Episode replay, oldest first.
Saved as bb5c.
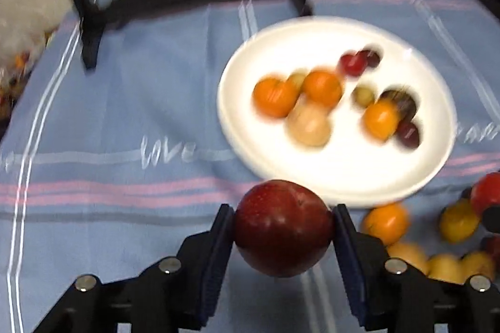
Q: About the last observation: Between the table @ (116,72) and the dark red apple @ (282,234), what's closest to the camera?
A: The dark red apple
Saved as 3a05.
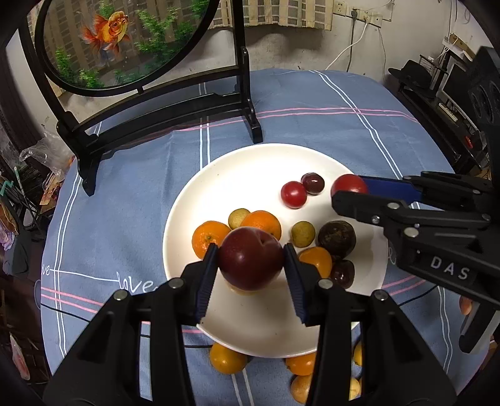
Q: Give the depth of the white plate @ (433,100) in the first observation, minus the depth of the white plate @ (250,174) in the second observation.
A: 2 inches
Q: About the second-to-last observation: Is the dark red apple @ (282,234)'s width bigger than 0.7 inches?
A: Yes
